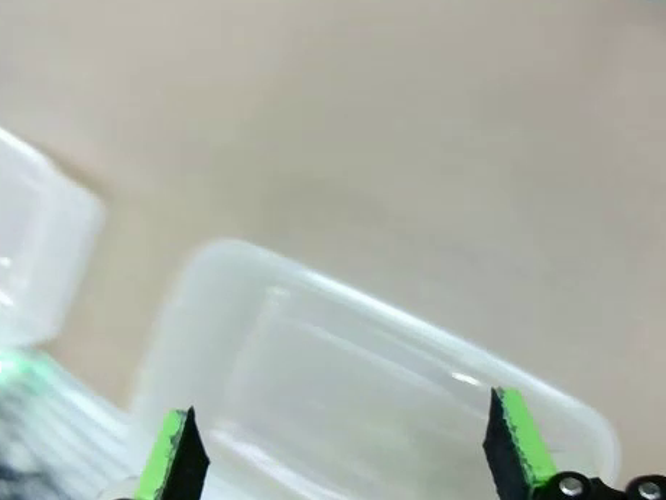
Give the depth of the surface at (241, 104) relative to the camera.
about 49.9 centimetres
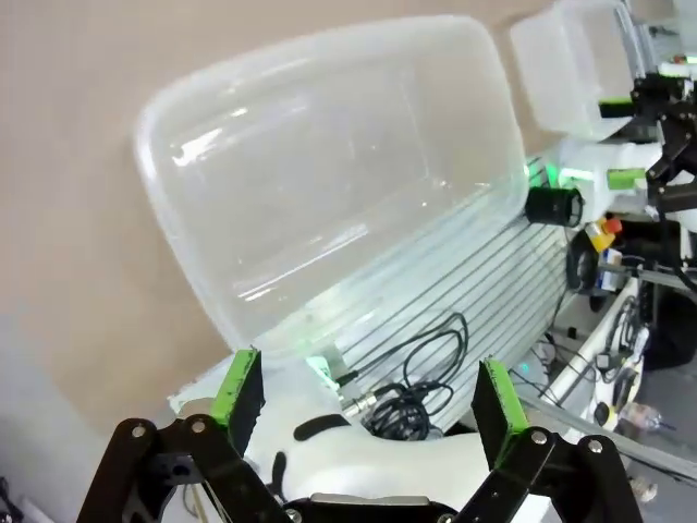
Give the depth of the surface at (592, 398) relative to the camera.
about 89.7 centimetres
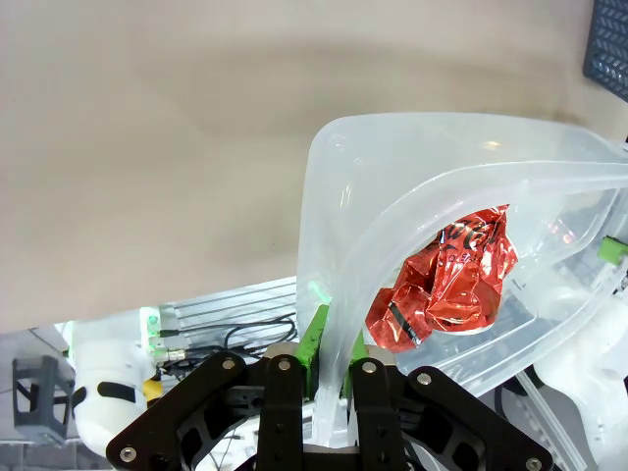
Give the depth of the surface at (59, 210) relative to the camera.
about 27.3 centimetres
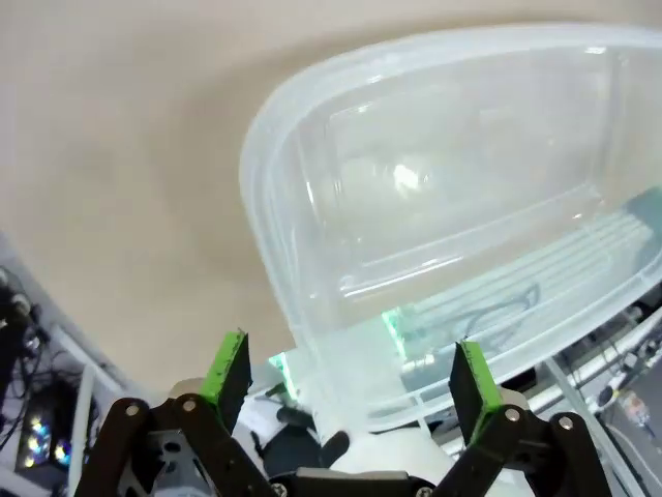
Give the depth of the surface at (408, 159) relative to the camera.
about 22.8 centimetres
